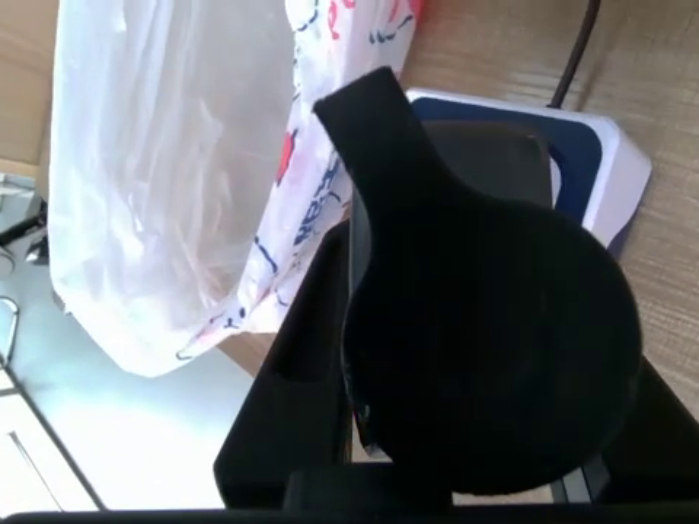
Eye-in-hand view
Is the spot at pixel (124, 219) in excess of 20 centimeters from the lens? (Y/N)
Y

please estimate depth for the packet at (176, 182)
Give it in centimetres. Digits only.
36.3

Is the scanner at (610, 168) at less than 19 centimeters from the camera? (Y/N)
Y

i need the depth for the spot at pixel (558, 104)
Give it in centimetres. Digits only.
21.4

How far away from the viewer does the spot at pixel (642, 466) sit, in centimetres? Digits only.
6.8

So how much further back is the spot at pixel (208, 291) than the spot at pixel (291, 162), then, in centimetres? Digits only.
12.2

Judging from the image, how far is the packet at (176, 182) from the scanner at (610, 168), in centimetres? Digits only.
30.3

